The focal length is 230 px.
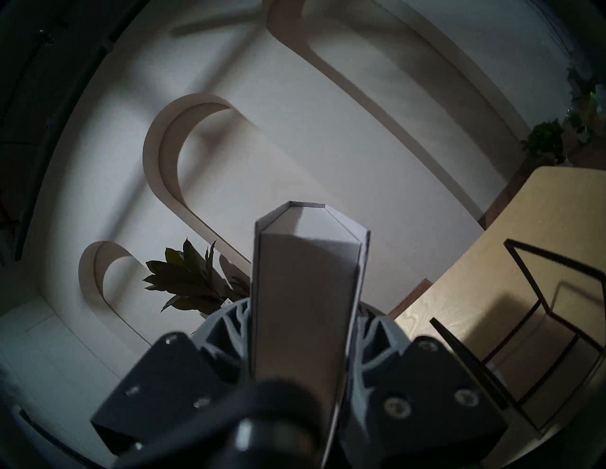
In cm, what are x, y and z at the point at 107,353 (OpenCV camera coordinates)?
(-174.5, 108.8, 175.6)

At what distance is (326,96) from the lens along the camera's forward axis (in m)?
1.321

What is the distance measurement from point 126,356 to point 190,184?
1606 millimetres

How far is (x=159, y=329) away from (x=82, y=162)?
1527 mm

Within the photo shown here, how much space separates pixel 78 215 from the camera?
1569 mm

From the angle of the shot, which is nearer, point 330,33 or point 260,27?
point 260,27

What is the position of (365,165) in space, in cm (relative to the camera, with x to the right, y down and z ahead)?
(39.9, -41.5, 138.3)

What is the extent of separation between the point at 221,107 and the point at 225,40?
0.438m

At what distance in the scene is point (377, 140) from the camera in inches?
53.16

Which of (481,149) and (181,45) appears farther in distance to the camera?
(481,149)

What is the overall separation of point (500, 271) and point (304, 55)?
5.686 ft

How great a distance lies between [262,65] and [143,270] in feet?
5.818

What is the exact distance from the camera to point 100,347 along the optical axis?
5.753ft

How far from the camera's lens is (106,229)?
1566 millimetres

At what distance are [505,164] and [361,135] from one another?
1.179 metres

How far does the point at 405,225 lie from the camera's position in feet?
4.703

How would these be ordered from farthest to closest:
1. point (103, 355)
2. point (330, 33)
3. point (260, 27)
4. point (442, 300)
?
point (103, 355) → point (330, 33) → point (260, 27) → point (442, 300)

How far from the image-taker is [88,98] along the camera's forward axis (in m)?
1.403

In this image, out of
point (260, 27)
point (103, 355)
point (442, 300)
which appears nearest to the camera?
point (442, 300)

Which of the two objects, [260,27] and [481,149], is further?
[481,149]

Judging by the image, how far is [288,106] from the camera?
1.347 meters

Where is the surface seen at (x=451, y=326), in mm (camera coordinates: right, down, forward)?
(249, 152, 347)

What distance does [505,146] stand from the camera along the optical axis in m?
1.446
